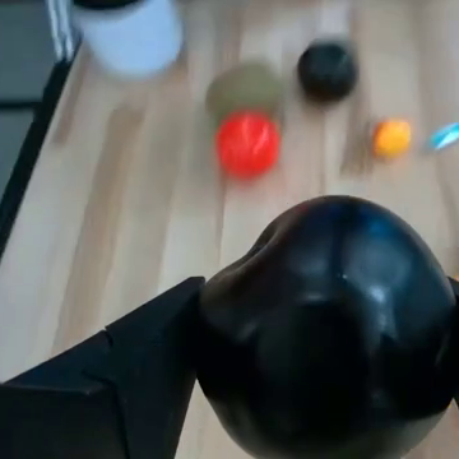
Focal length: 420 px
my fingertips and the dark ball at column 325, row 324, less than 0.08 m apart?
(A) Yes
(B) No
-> A
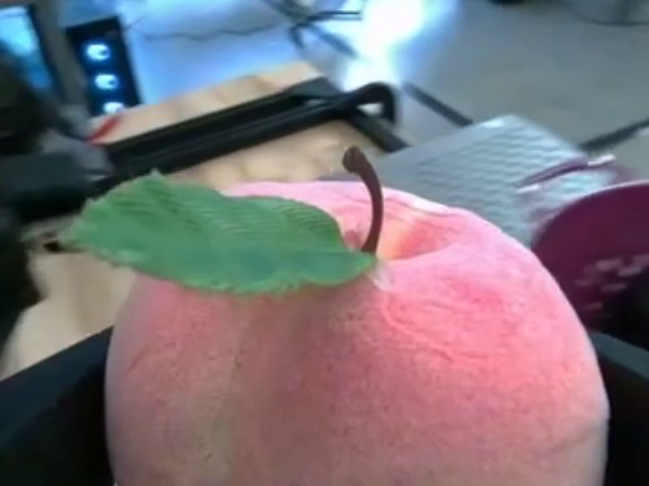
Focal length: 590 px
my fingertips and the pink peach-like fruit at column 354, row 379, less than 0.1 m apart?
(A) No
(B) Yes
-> B
